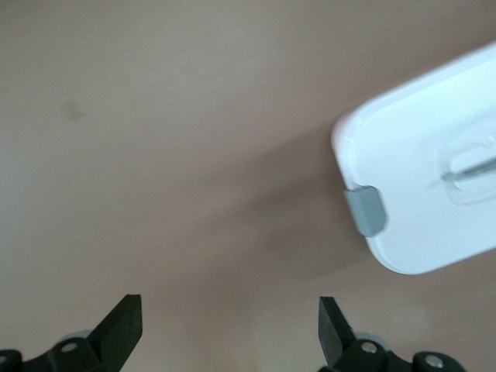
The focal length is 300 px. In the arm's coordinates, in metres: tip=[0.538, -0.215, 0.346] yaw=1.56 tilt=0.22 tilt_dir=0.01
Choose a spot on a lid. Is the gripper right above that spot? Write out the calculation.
Lid: at (415, 149)
Where the gripper would land: (242, 164)
Gap right in the image ≈ 0.203 m
Gap up in the image ≈ 0.046 m
Image right, in the arm's axes = (cos(yaw), sin(yaw)) = (cos(1.56), sin(1.56)) = (0.011, 1.000)
Image up, in the arm's axes = (-sin(yaw), cos(yaw)) = (-1.000, 0.011)
Move = gap right * image right + gap up * image up = 0.203 * (0.011, 1.000) + 0.046 * (-1.000, 0.011) = (-0.044, 0.204) m
Goal = tip + move = (0.538, -0.215) + (-0.044, 0.204) = (0.494, -0.011) m
Length of the move = sqrt((-0.044)^2 + 0.204^2) = 0.209 m
Lined up (within 0.02 m)? 0.209 >= 0.02, so no
